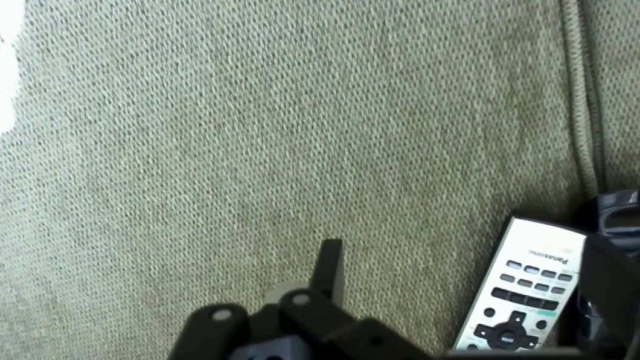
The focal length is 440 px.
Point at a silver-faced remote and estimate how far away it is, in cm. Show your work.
Position in the image: (530, 281)
Opposite edges: (485, 276), (561, 310)
Apparent size = sqrt((561 - 485)**2 + (310 - 276)**2) = 83 px
Real size ~ 4.9 cm
Distance from the camera = focal length * real size / apparent size = 440 * 4.9 / 83 = 26.0 cm
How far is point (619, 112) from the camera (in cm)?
24.0
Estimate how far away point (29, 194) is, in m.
0.256
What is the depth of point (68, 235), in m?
0.263
